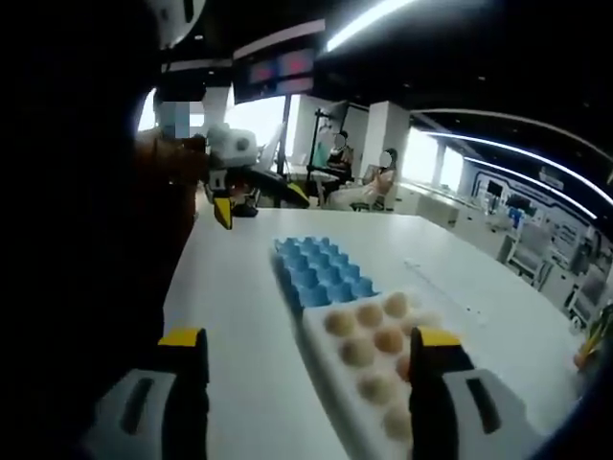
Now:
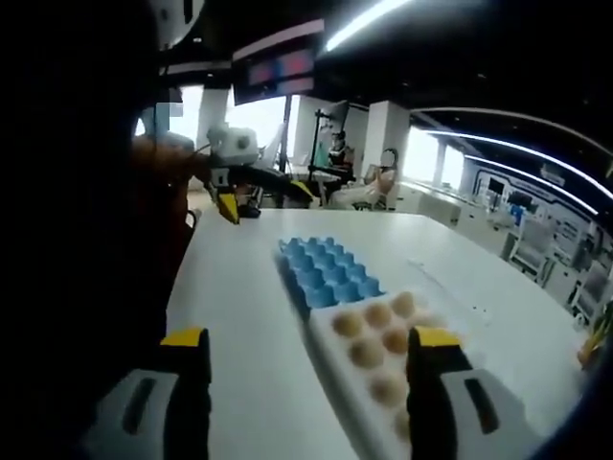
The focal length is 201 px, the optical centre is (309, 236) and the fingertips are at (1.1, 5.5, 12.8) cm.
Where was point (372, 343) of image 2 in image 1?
[362, 342]
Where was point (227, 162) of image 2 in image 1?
[226, 164]
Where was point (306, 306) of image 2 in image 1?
[300, 305]
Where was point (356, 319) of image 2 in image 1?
[348, 318]
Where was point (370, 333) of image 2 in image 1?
[361, 332]
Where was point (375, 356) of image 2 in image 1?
[365, 355]
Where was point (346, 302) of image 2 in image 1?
[339, 302]
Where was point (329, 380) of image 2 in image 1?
[321, 379]
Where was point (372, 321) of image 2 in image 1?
[363, 321]
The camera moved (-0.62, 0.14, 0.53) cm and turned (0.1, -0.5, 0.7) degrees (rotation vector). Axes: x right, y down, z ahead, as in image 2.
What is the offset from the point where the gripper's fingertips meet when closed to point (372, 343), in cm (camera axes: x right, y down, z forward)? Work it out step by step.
In image 1: (362, 342)
Lens distortion: too large to triangulate
Depth by eye ~ 21.2 cm
Right of the camera ~ 7.6 cm
Down from the camera ~ 13.1 cm
Offset = (right, down, depth) - fingertips = (7.6, 13.1, 21.2) - (1.1, 5.5, 12.8) = (6.5, 7.6, 8.4) cm
Would the fingertips close on that exact spot? no
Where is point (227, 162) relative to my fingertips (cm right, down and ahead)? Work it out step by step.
In image 1: (226, 164)
Lens distortion: too large to triangulate
Depth by eye ~ 27.6 cm
Right of the camera ~ -12.6 cm
Down from the camera ~ -11.4 cm
Offset = (right, down, depth) - fingertips = (-12.6, -11.4, 27.6) - (1.1, 5.5, 12.8) = (-13.7, -16.9, 14.8) cm
Would the fingertips close on that exact spot? no
